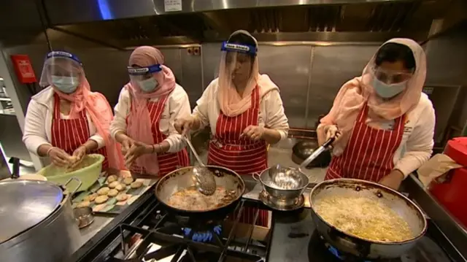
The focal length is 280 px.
Tell me if the green plastic bowl at pixel x=79, y=174 is beyond 2.3 meters from the camera. (Y/N)
N
Tell me if the metal ladle at pixel x=291, y=173 is beyond 3 meters from the camera. (Y/N)
N
Tell me if the slotted spoon is beyond 2 meters from the camera. (Y/N)
N
